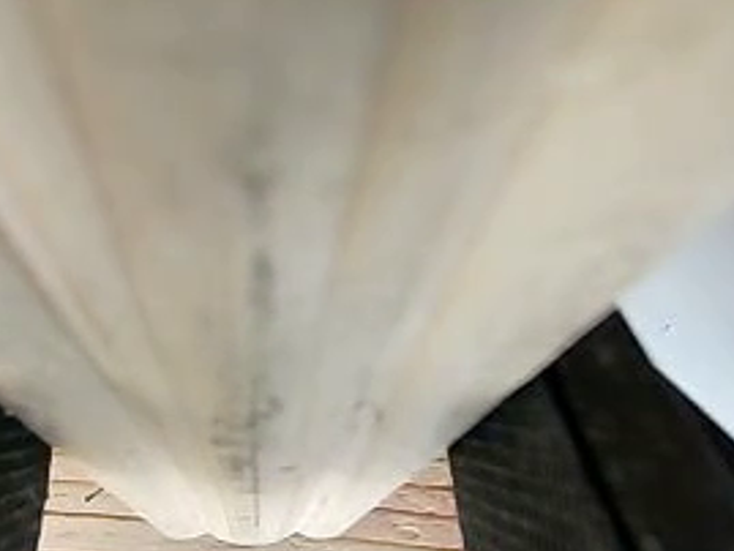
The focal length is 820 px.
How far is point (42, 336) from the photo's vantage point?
0.196 feet

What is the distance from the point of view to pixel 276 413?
6.9 cm

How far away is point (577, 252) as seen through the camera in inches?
2.30

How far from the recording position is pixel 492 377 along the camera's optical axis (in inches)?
2.83

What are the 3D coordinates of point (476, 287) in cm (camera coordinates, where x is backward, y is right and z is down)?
(-6.0, 0.7, 0.1)

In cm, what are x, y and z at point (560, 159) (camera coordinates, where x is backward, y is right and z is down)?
(-4.9, 1.1, -0.7)

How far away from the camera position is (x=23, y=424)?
0.07m

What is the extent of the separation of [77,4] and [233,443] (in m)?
0.05

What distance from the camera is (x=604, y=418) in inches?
2.65

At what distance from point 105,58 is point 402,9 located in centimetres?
1.5

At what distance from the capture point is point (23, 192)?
0.156ft

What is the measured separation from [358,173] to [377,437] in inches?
1.44

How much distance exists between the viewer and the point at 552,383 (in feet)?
0.23

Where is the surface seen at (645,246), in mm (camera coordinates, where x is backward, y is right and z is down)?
(-60, 18, -2)

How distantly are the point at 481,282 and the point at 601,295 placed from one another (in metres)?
0.01

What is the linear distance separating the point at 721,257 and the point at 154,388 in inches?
10.45

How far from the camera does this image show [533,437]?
2.80 inches
